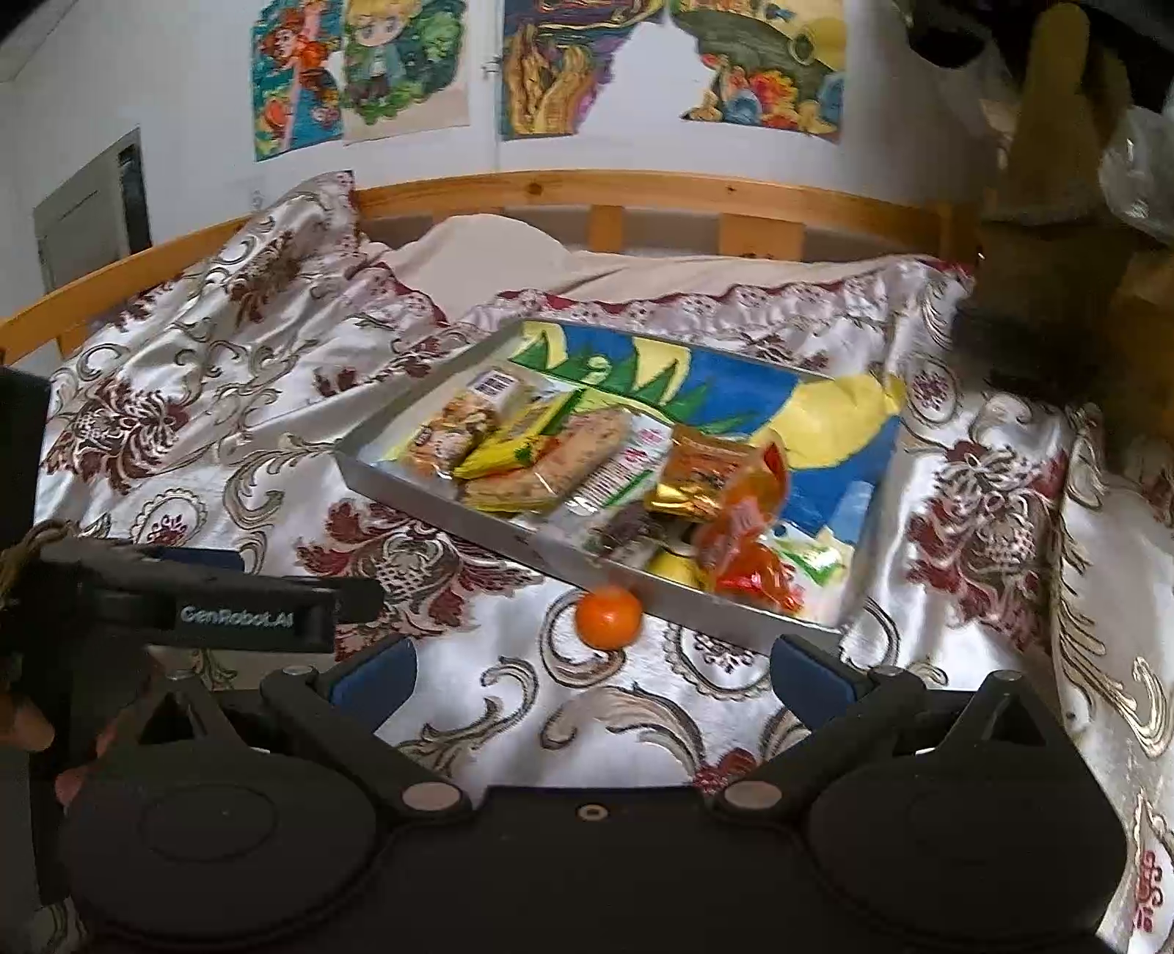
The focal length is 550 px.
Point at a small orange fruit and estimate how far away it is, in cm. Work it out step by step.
Location: (609, 614)
Opposite edges: (574, 618), (642, 618)
Span in the image = 642 - 574 = 68 px
Real span: about 3.4 cm
Distance from the camera = focal length * real span / span in the image = 550 * 3.4 / 68 = 27.5 cm
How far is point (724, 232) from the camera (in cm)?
69.8
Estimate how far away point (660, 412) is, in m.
0.44
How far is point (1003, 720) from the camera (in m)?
0.07
